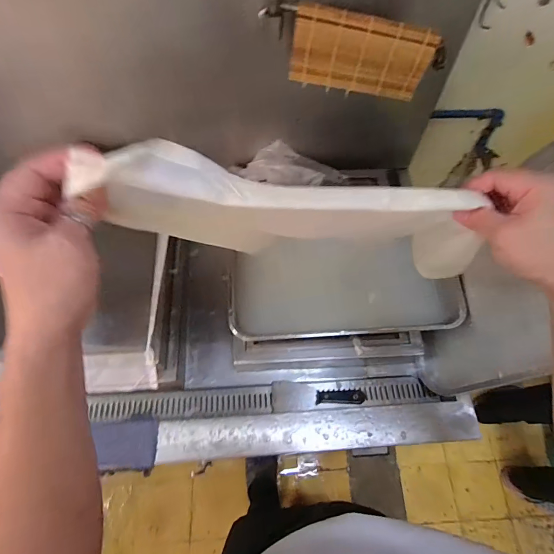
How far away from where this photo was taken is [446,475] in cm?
146.0

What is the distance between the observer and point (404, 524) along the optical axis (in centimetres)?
36.0

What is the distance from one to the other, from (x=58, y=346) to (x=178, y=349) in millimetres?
519

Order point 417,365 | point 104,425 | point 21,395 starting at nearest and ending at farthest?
point 21,395 → point 104,425 → point 417,365

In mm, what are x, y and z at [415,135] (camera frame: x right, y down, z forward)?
(369, -370, 960)

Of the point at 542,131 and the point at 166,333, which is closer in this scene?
the point at 166,333

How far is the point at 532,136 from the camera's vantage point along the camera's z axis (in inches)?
47.04

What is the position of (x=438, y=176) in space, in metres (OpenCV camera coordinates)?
(0.657, -0.403, 1.456)

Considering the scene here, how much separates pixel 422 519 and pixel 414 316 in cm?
111.8

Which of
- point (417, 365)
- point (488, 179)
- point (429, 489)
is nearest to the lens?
point (488, 179)

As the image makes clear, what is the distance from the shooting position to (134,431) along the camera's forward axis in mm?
734

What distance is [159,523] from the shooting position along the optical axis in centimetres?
130.1

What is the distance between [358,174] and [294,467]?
115.8 cm

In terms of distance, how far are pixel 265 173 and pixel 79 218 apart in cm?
69.0

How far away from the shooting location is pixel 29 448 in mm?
275

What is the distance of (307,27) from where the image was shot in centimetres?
64.0

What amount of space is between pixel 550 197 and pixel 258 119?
90.6cm

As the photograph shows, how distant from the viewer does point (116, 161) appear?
0.243 meters

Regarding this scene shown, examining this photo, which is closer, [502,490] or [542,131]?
[542,131]

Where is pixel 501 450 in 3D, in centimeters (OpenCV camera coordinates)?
(100.5, 77.8, 150.3)

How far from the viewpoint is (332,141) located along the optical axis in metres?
1.083

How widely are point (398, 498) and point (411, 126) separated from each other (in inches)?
54.62

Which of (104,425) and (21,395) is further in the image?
(104,425)
